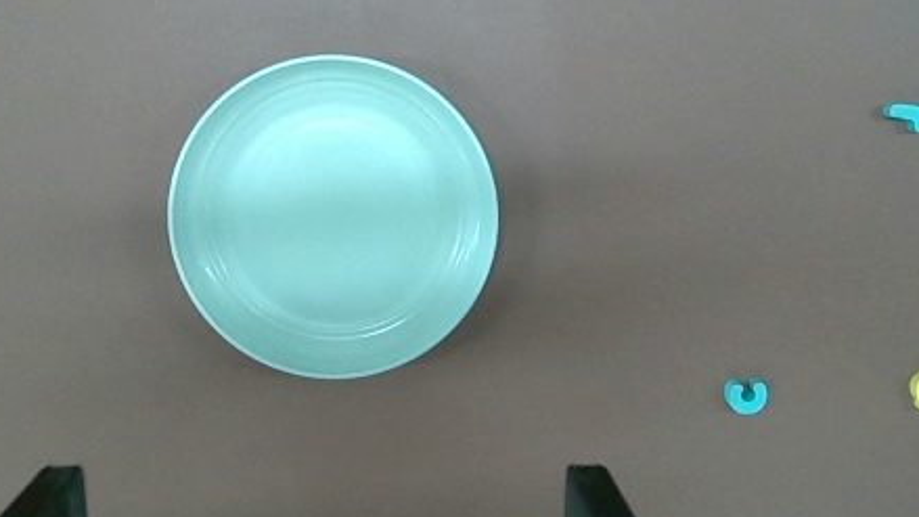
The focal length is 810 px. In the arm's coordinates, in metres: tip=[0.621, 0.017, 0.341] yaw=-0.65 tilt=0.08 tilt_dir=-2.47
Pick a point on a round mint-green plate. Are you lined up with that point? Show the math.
Round mint-green plate: at (333, 197)
Going straight down, the gripper lands at: (373, 185)
Gap right in the image ≈ -0.026 m
Gap up in the image ≈ -0.007 m
Image right, in the arm's axes = (cos(yaw), sin(yaw)) = (cos(-0.65), sin(-0.65)) = (0.796, -0.605)
Image up, in the arm's axes = (-sin(yaw), cos(yaw)) = (0.605, 0.796)
Move = gap right × image right + gap up × image up = -0.026 × (0.796, -0.605) + (-0.007) × (0.605, 0.796) = (-0.025, 0.010) m
New position = tip + move = (0.621, 0.017) + (-0.025, 0.010) = (0.596, 0.027) m
Length of the move = √((-0.025)² + 0.010²) = 0.027 m
Lined up (within 0.02 m)? 0.027 ≥ 0.02, so no
